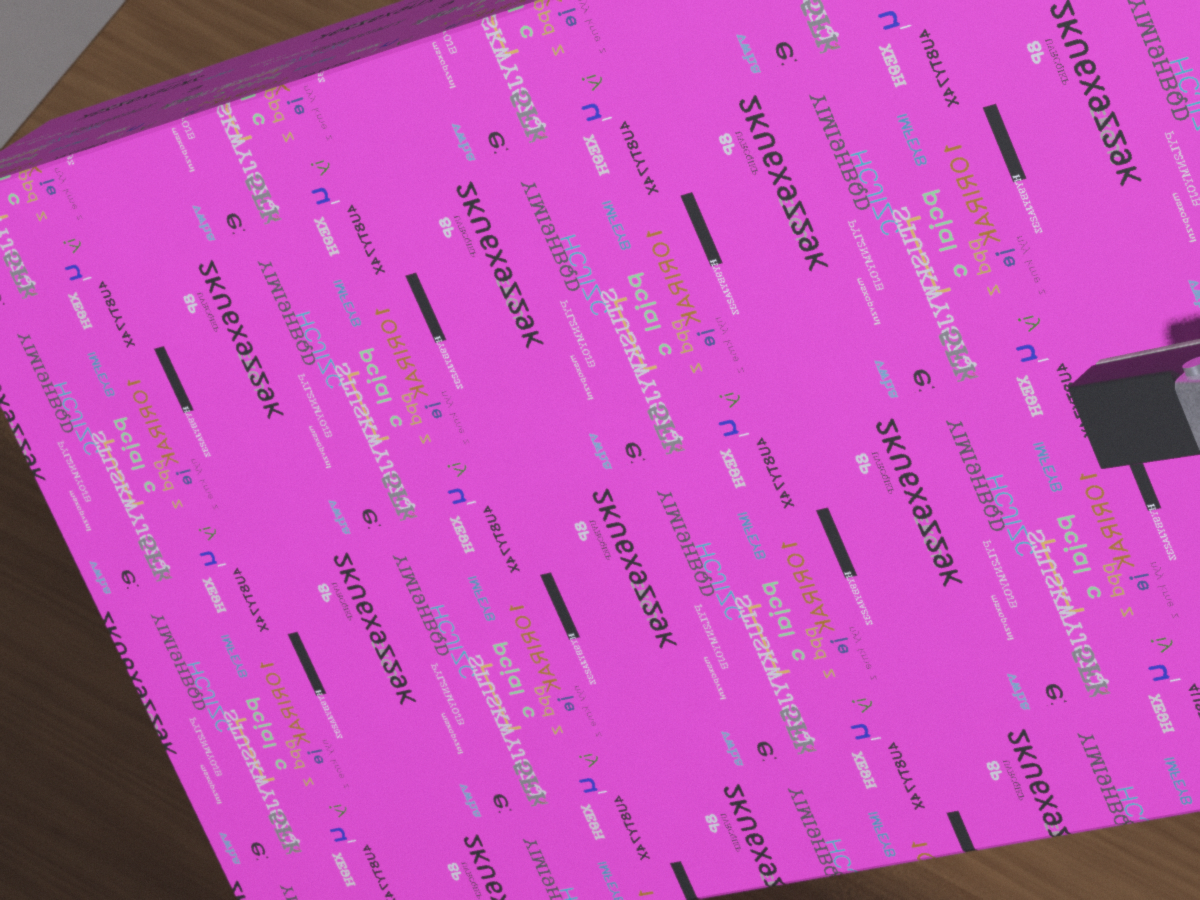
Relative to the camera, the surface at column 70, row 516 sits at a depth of 90.4 cm.
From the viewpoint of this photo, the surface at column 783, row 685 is 83.5 cm away.
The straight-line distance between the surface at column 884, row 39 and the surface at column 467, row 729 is 19.1 cm.
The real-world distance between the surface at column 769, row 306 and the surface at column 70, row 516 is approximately 18.3 cm.
